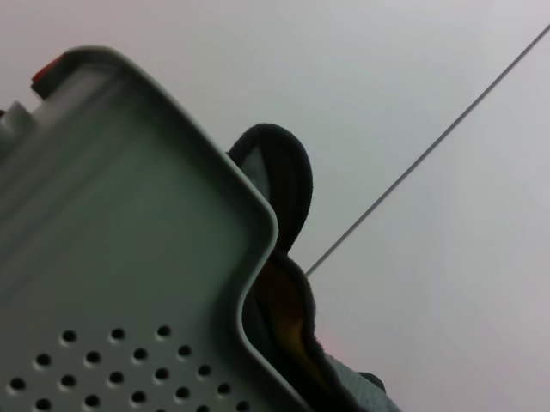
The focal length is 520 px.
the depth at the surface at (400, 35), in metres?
Roughly 0.484m.

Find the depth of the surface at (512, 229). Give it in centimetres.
Its depth is about 55.6cm.

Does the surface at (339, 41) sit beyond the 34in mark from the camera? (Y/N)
N

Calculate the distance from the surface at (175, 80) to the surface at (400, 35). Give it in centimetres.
I'd say 21.0cm.

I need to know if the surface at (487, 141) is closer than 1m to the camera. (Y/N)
Y

